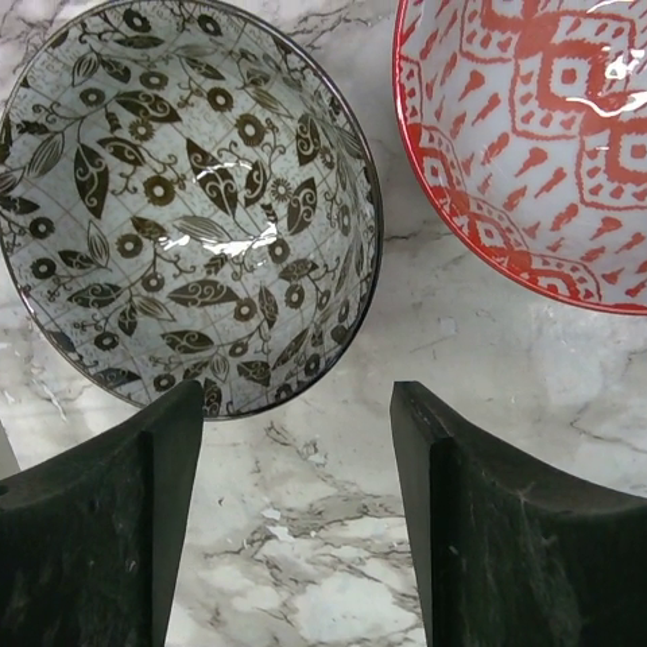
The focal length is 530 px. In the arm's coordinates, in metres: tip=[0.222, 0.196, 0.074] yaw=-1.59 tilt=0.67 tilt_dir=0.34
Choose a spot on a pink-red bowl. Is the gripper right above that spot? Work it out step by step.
Pink-red bowl: at (591, 150)
Going straight down, the gripper lands at: (300, 387)
Gap right in the picture ≈ 0.079 m
Gap up in the picture ≈ 0.066 m
Picture right, in the arm's axes = (cos(yaw), sin(yaw)) = (cos(-1.59), sin(-1.59)) = (-0.019, -1.000)
Picture up, in the arm's axes = (-sin(yaw), cos(yaw)) = (1.000, -0.019)
Move = gap right · picture right + gap up · picture up = 0.079 · (-0.019, -1.000) + 0.066 · (1.000, -0.019) = (0.064, -0.080) m
Target = tip + move = (0.222, 0.196) + (0.064, -0.080) = (0.286, 0.116) m
Length of the move = √(0.064² + (-0.080)²) = 0.102 m
Lined up (within 0.02 m)? 0.102 ≥ 0.02, so no
